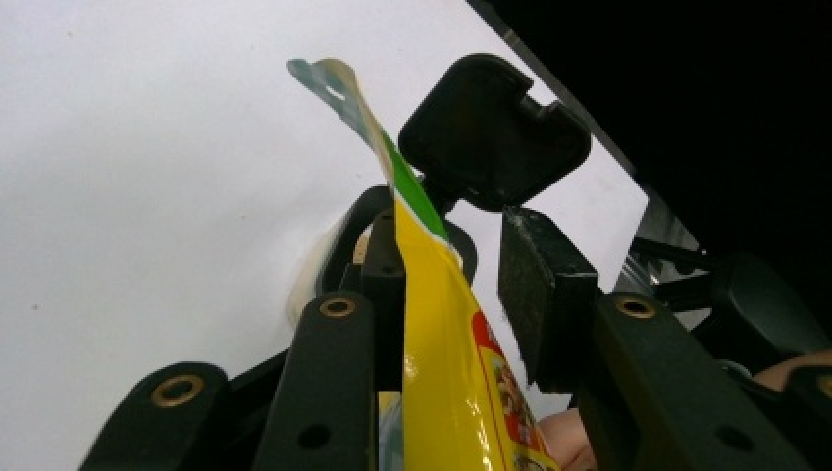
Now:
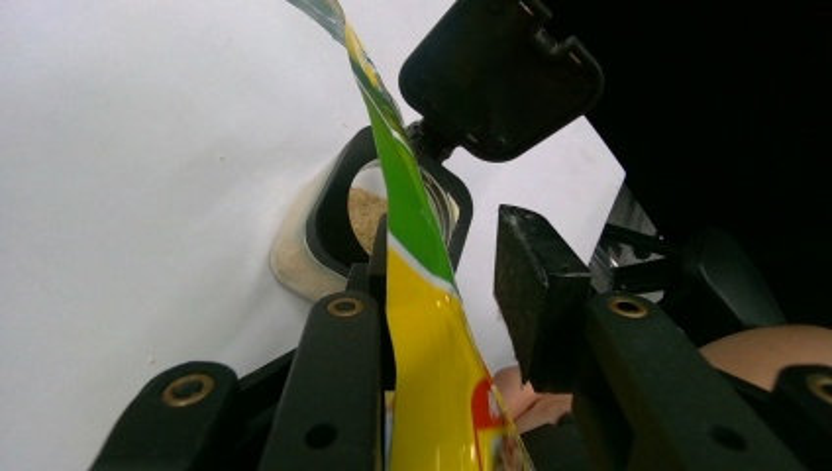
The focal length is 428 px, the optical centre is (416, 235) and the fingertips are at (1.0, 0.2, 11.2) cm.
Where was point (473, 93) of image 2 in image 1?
[469, 152]
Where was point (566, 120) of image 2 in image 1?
[564, 171]
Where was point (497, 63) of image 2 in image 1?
[488, 126]
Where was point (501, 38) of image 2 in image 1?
[489, 104]
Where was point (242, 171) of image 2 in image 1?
[262, 227]
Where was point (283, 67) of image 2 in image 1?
[298, 127]
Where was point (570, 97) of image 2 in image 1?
[561, 153]
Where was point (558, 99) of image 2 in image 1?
[550, 154]
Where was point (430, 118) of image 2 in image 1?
[431, 175]
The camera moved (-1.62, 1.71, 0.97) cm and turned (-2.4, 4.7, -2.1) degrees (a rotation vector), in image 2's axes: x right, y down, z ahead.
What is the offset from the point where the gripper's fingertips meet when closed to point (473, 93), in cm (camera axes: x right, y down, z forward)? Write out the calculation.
In image 1: (469, 152)
Lens distortion: small
Without the rotation = (469, 152) rotated by (2.4, -4.7, 2.1) degrees = (437, 135)
Disparity in y = 135 - 93 = 42 px
Pixels from centre = 135 - 235 = -100 px
Depth = (focal length · move down - pixels from centre · move ahead) / disparity = (428 · 1.71 - (-100) · 0.97) / 42 = (731.88 - (-97)) / 42 = 828.88 / 42 = 19.7 cm
Right of the camera = (x - centre x) · depth / focal length = (473 - 416) · 19.7 / 428 = 2.6 cm
Down from the camera = (y - centre y) · depth / focal length = (93 - 235) · 19.7 / 428 = -6.5 cm
Offset = (right, down, depth) - fingertips = (2.6, -6.5, 19.7) - (1.0, 0.2, 11.2) = (1.6, -6.7, 8.5) cm
Would the fingertips close on that exact spot? no
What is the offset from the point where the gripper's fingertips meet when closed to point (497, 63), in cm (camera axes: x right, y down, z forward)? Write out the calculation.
In image 1: (488, 126)
Lens distortion: small
Without the rotation = (488, 126) rotated by (2.4, -4.7, 2.1) degrees = (457, 110)
Disparity in y = 110 - 63 = 47 px
Pixels from centre = 110 - 235 = -125 px
Depth = (focal length · move down - pixels from centre · move ahead) / disparity = (428 · 1.71 - (-125) · 0.97) / 47 = (731.88 - (-121.25)) / 47 = 853.13 / 47 = 18.2 cm
Right of the camera = (x - centre x) · depth / focal length = (497 - 416) · 18.2 / 428 = 3.4 cm
Down from the camera = (y - centre y) · depth / focal length = (63 - 235) · 18.2 / 428 = -7.3 cm
Offset = (right, down, depth) - fingertips = (3.4, -7.3, 18.2) - (1.0, 0.2, 11.2) = (2.4, -7.5, 7.0) cm
Would the fingertips close on that exact spot? no
